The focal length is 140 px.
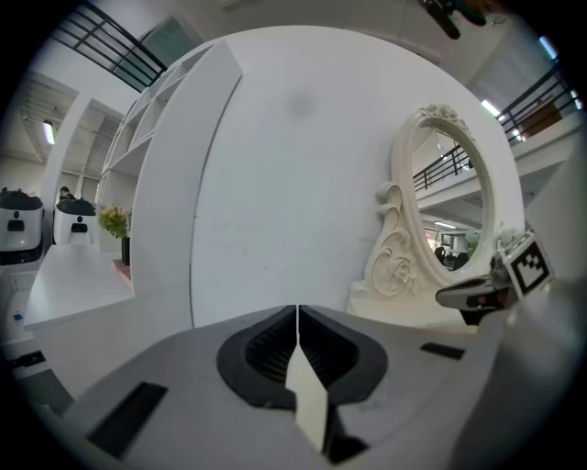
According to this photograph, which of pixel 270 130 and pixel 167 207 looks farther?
pixel 270 130

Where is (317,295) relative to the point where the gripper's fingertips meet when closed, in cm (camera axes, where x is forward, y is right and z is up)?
(29.7, 6.3, -13.2)

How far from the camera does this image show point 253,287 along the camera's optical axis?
17.48 inches

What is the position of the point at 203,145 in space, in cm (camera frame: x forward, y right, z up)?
(45.1, -38.1, 37.5)

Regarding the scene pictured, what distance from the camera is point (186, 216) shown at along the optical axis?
0.45 m

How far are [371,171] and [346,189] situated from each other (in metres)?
0.11

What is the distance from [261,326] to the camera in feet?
0.23

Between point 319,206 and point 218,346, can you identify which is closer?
point 218,346

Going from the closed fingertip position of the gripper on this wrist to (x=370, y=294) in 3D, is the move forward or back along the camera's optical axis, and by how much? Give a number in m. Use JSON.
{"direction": "forward", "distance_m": 0.220}

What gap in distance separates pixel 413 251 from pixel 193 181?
788mm

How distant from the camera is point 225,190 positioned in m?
0.47

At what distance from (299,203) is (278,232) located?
0.375 ft

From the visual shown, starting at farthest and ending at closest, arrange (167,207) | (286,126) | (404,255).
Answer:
(286,126) > (167,207) > (404,255)

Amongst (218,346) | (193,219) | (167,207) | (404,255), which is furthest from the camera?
(193,219)

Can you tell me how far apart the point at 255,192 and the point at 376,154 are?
1.415 feet

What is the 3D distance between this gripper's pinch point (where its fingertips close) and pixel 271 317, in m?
0.04

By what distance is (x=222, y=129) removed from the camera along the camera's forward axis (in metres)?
0.49

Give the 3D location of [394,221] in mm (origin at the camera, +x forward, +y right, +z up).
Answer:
(326, 270, 38)

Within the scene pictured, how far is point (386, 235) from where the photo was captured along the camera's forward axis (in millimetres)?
330

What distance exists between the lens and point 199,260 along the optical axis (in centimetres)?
48.6

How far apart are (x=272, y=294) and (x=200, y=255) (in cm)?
32.9

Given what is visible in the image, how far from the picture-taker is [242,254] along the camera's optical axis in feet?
1.49

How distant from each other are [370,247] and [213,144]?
742mm

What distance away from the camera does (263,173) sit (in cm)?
44.9

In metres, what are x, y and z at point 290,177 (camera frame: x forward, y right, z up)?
(0.433, -0.015, 0.191)

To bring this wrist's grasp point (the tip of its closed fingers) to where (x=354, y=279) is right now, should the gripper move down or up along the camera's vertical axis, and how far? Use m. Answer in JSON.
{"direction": "down", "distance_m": 0.081}

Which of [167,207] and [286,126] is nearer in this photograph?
[167,207]
